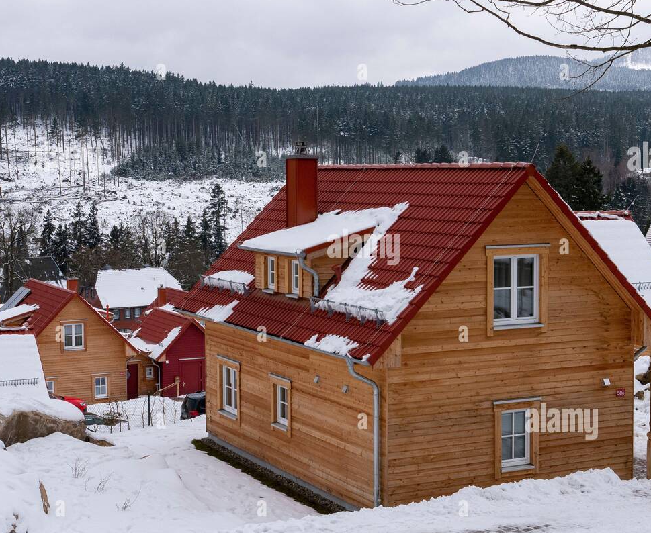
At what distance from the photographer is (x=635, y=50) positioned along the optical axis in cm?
673

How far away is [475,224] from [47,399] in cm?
1093

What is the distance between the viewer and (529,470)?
53.8 ft

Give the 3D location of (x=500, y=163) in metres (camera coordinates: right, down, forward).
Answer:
(3.30, -1.95, 15.98)

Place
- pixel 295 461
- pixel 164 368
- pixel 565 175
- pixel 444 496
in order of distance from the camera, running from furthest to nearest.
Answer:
pixel 565 175 → pixel 164 368 → pixel 295 461 → pixel 444 496

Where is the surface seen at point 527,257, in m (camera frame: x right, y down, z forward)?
(3.90, -0.18, 16.31)

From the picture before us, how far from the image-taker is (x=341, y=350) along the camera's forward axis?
1547 centimetres

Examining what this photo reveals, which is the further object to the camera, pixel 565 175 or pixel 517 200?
pixel 565 175

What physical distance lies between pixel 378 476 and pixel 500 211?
535cm

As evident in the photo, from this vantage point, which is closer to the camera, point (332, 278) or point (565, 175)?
point (332, 278)

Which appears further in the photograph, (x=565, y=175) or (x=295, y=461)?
(x=565, y=175)

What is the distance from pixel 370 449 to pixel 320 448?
1998mm

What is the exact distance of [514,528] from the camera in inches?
513

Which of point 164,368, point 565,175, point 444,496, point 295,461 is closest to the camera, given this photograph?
point 444,496

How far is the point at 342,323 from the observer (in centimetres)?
1627

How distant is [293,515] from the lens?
1632cm

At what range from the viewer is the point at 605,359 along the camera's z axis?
1716cm

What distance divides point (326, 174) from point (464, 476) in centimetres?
934

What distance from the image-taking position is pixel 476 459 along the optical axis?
1598cm

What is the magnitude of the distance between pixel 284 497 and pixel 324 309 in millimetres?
3991

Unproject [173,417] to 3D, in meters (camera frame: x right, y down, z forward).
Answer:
(-6.58, 6.55, 37.12)

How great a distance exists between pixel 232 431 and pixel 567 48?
641 inches

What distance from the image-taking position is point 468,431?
52.2ft
